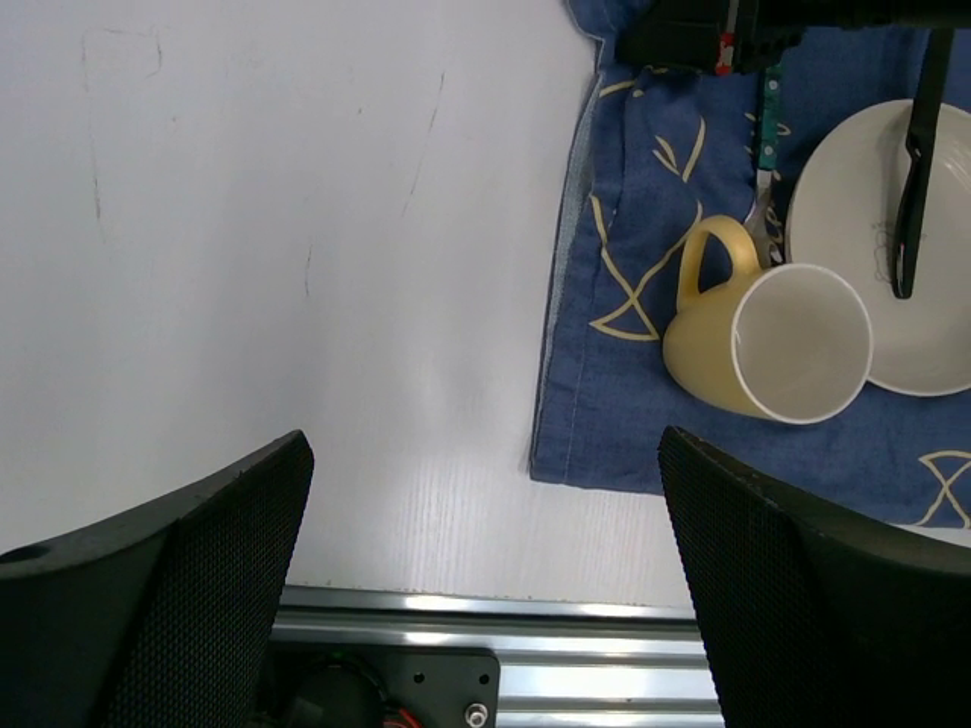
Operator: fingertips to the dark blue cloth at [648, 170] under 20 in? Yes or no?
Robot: yes
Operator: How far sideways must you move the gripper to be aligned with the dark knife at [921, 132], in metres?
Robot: right: 0.289
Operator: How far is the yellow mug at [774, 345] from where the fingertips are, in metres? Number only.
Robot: 0.260
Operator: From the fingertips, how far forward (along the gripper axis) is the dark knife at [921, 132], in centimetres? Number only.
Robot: 28.0
